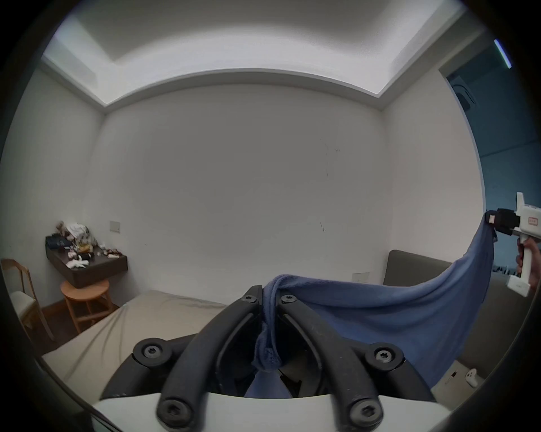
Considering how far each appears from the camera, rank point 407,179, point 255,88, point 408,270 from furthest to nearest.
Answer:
point 255,88 → point 407,179 → point 408,270

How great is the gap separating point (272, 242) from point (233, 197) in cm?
40.3

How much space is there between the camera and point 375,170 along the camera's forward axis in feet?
3.679

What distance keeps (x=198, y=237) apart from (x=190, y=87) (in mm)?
1390

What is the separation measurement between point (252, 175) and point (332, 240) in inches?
28.66

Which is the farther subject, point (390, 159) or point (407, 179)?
point (390, 159)

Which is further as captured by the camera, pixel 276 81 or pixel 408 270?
pixel 276 81

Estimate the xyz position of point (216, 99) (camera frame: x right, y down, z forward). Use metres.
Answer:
(-0.464, -1.003, 1.074)

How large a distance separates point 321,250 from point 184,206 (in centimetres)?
103.1

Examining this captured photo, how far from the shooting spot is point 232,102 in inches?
42.49

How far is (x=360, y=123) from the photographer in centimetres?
112.6

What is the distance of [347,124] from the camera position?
1.120 m

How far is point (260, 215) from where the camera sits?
107.4 centimetres

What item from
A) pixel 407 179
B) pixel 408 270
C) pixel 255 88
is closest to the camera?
pixel 408 270

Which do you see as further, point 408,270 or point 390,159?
point 390,159

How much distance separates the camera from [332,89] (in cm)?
105.3

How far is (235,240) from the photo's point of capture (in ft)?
3.488

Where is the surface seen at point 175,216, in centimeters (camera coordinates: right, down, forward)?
(-70.4, -0.1, 104.7)

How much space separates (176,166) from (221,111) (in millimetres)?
568

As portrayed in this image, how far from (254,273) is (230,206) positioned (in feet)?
1.600

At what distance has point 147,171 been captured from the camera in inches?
40.93

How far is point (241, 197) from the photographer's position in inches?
42.13

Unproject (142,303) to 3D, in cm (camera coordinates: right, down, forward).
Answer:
(-92.4, 62.2, 79.8)
